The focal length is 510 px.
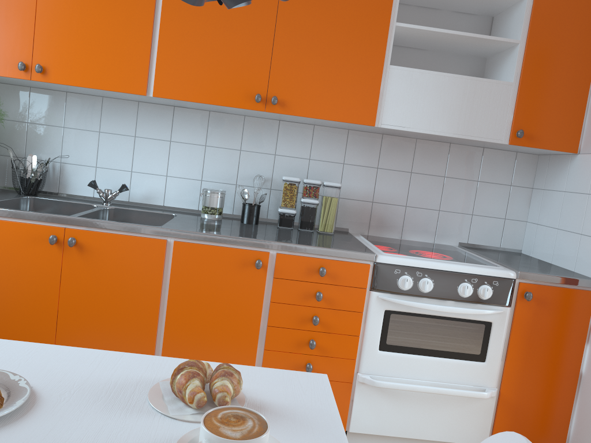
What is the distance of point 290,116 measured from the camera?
2.43 meters

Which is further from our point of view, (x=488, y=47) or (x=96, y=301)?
(x=488, y=47)

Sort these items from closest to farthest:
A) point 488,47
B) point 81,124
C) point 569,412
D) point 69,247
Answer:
1. point 69,247
2. point 569,412
3. point 488,47
4. point 81,124

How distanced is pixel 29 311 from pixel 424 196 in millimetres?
2015

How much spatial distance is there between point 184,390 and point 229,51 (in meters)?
1.82

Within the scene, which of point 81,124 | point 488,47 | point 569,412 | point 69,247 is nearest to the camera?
point 69,247

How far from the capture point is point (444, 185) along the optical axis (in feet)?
9.18

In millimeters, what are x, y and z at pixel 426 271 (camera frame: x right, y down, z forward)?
(617, 237, 2153)

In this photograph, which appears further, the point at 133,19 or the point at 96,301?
the point at 133,19

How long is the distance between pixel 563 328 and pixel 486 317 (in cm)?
34

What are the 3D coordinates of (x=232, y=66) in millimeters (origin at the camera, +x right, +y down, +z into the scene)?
(-219, -685, 2337)

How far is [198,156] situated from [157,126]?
0.88ft

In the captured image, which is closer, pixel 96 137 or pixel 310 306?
pixel 310 306

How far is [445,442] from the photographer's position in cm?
228

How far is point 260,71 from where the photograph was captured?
7.69ft

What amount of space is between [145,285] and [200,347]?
35 centimetres

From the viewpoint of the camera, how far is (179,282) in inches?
83.5

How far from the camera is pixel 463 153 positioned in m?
2.78

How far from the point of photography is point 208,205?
100 inches

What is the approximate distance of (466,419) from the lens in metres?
2.23

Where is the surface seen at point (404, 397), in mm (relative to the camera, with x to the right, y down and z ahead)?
(540, 787, 2213)

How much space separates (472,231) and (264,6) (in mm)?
1619

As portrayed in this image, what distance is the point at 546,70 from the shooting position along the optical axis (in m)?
2.39
